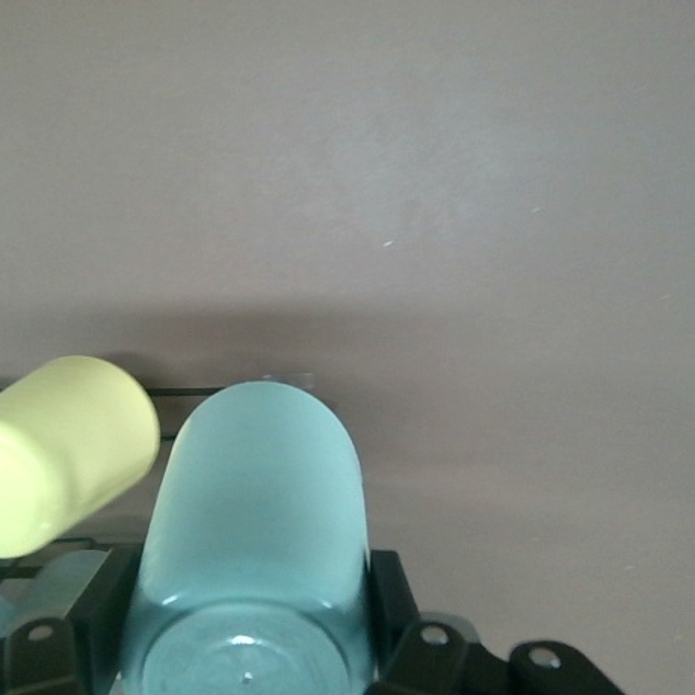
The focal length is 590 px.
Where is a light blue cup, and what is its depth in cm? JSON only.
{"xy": [248, 623], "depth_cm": 12.4}
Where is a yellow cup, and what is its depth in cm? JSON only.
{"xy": [62, 438], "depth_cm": 23.1}
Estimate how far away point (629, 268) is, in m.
0.350
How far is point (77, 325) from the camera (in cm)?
36.6
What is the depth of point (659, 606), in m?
0.395
